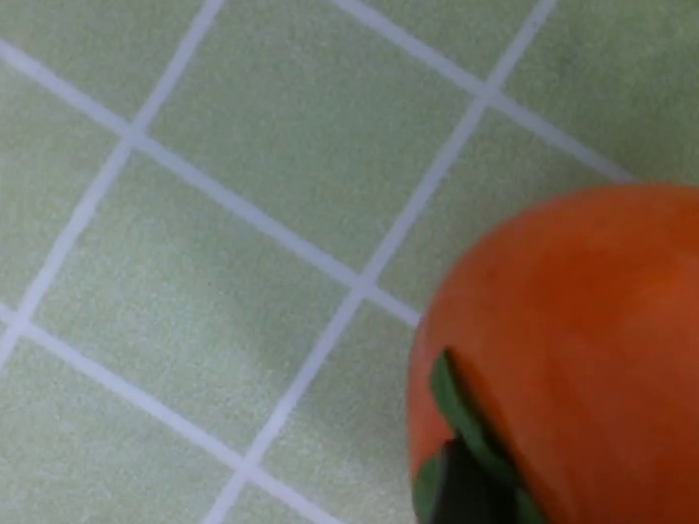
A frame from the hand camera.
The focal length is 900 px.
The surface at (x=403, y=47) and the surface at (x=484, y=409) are 79 mm apart.
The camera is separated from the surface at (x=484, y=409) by 105 mm.
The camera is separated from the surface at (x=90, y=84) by 164 mm.
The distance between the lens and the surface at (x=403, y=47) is 161 mm.
